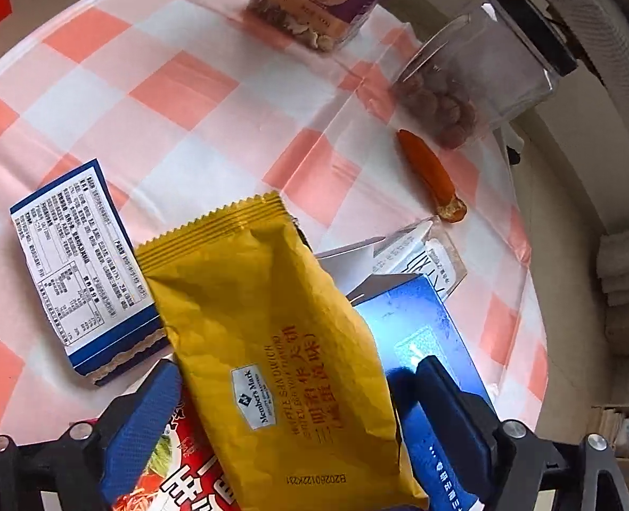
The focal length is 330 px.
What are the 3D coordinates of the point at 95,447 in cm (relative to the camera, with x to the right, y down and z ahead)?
(-5.4, 4.7, 5.7)

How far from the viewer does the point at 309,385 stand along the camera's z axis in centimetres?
10.2

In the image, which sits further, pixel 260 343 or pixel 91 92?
pixel 91 92

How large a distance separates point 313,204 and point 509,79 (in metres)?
0.19

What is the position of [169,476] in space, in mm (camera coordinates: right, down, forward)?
(-54, 82, 93)

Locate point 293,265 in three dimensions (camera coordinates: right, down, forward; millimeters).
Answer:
(-7, 3, 111)

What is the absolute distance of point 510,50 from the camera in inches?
7.04

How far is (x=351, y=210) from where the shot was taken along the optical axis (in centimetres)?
22.1

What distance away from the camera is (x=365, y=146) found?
239 mm

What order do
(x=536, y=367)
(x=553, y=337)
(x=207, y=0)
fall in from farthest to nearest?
(x=553, y=337) → (x=536, y=367) → (x=207, y=0)

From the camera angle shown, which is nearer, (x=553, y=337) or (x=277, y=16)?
(x=277, y=16)

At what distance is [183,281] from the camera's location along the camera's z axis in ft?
0.37

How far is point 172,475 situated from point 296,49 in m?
0.30

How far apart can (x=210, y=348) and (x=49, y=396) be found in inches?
4.29

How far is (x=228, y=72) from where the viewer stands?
0.21 metres

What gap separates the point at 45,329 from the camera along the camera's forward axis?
0.13 metres

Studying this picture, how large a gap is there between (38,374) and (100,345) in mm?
50

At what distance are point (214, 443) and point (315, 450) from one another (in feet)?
0.12

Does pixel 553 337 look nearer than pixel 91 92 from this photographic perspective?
No

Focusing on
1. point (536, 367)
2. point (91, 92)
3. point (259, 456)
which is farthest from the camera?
point (536, 367)

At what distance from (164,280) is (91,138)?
0.12 m

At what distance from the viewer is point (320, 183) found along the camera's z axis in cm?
21.5

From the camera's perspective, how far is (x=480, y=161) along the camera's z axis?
31.1 centimetres
